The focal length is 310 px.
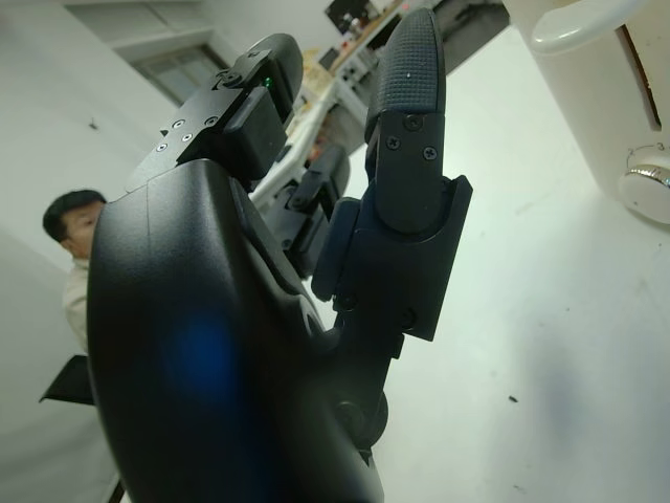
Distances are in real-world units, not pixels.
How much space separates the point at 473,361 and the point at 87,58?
129.42 inches

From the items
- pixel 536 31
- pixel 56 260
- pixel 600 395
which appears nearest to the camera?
pixel 536 31

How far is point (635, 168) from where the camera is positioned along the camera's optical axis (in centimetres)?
11.9

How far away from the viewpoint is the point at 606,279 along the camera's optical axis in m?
0.15

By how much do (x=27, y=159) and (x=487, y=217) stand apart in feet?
8.08

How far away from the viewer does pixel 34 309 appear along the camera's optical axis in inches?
60.20

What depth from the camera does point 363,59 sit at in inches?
131.95

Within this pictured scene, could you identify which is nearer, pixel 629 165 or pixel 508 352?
pixel 629 165

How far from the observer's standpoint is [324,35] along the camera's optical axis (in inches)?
136.30

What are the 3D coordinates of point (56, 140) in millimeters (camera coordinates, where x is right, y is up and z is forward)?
(-1717, 648, 1945)

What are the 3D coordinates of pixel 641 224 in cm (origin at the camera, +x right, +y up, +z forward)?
(15.9, 0.9, 15.4)

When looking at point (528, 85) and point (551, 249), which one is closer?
point (551, 249)

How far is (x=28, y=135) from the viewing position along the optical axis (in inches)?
72.23

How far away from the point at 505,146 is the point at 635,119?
178 millimetres

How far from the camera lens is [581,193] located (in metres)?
0.19

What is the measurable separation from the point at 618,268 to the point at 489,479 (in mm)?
118

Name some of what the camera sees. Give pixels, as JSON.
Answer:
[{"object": "person", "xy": [71, 252]}]

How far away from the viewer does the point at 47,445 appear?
1388 mm
